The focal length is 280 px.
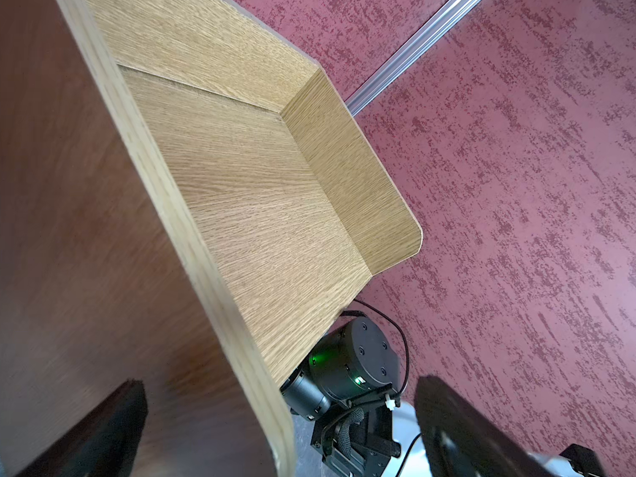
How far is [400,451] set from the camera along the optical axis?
292 millimetres

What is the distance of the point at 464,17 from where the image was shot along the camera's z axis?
2.153 ft

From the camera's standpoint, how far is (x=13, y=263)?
0.141 m

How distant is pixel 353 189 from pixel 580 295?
551 millimetres

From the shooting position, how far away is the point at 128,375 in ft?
0.337

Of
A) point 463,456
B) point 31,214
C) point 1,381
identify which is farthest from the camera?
point 1,381

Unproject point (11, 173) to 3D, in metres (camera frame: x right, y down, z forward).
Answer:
(-0.152, -0.030, 0.121)

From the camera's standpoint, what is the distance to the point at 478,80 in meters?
0.657

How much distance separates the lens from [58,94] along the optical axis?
0.294 feet

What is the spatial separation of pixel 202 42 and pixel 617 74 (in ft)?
2.366

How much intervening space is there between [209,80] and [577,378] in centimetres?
81.9

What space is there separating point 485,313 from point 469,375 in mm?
148

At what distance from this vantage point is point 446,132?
69.4cm

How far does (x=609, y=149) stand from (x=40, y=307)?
2.718 ft

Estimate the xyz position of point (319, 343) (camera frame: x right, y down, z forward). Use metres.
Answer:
(0.000, 0.099, 0.292)

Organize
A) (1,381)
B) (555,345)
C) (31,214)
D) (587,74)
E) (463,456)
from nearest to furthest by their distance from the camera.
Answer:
(463,456)
(31,214)
(1,381)
(587,74)
(555,345)

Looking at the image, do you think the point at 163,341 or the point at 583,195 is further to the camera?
the point at 583,195

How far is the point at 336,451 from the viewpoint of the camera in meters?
0.283

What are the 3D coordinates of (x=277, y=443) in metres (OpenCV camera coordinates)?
(-0.011, 0.051, 0.076)

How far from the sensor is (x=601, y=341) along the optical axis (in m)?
0.616

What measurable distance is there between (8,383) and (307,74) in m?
0.400

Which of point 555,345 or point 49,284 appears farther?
point 555,345
